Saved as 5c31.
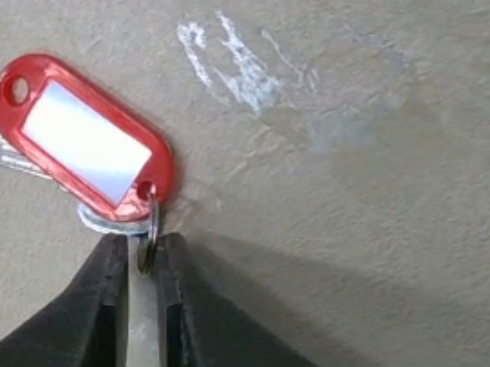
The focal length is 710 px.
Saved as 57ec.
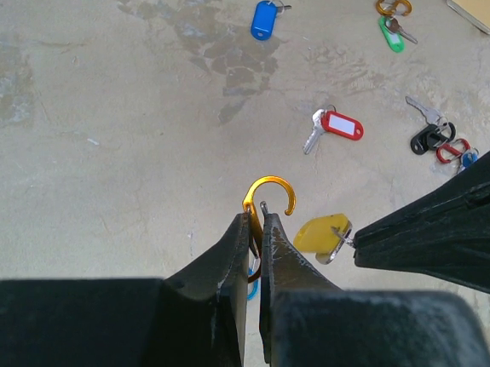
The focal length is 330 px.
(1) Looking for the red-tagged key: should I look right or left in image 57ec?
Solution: right
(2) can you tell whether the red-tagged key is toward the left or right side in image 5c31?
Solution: left
